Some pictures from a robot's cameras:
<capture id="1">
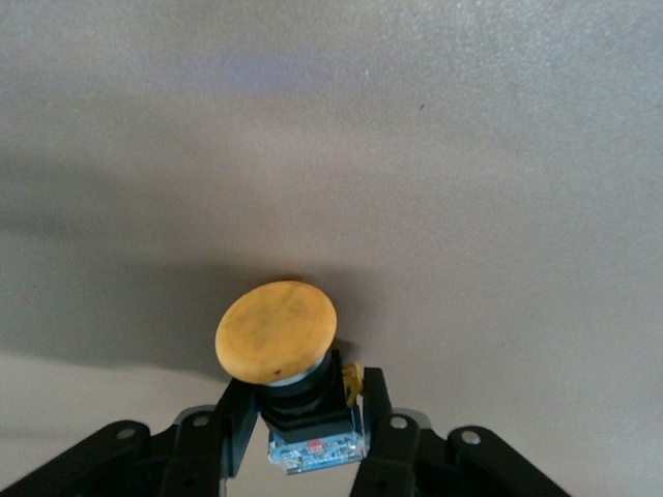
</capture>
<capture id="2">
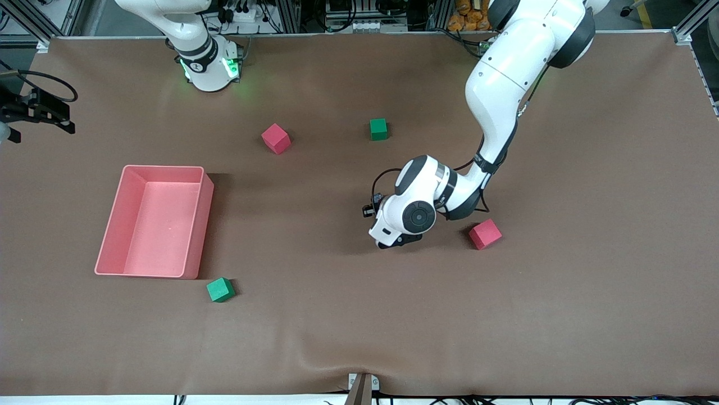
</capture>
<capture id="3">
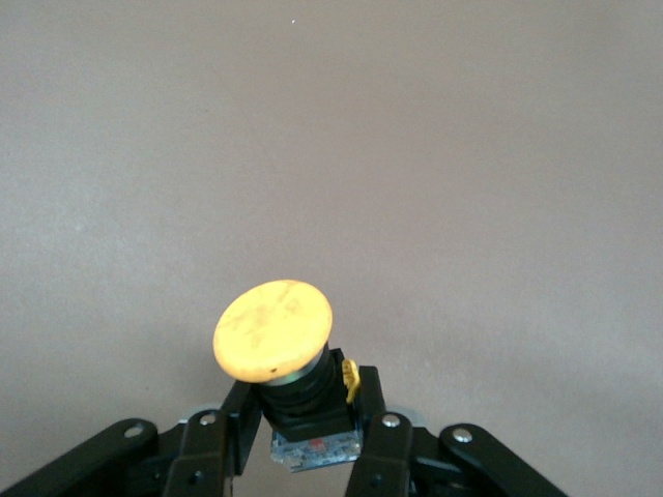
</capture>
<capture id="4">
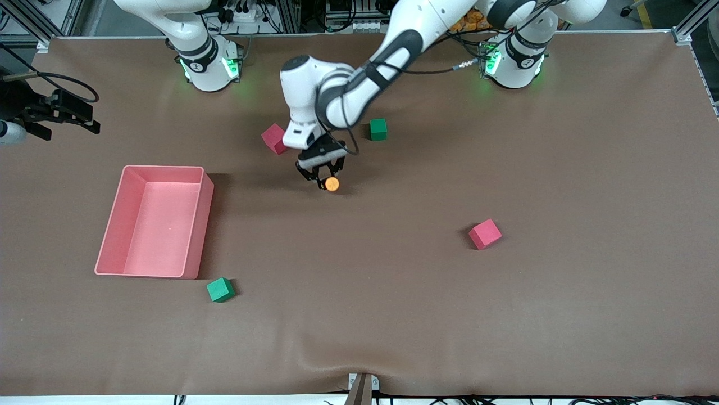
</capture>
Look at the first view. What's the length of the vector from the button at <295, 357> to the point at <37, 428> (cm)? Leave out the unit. 14.0
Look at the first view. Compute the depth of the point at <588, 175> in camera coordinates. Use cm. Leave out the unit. 13.0
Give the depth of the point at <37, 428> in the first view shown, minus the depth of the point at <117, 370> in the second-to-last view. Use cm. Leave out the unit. -5.5
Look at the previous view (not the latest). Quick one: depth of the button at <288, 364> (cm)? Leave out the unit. 11.4
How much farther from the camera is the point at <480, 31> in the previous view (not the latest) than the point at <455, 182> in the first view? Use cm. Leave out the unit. 20.2
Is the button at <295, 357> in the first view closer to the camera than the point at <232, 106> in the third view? Yes
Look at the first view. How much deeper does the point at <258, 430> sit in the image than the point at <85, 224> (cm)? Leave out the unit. 6.8
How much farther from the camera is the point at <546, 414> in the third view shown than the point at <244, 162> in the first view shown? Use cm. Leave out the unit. 11.8
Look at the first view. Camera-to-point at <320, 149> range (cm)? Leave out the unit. 11.6
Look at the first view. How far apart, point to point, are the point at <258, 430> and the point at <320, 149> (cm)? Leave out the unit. 14.0
